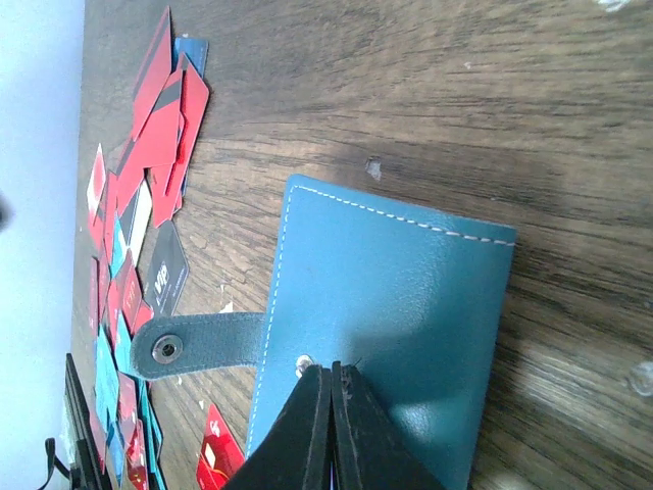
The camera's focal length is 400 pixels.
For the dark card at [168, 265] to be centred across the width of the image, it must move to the right.
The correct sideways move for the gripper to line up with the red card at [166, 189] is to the left.
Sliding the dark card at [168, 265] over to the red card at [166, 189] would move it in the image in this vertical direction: up.
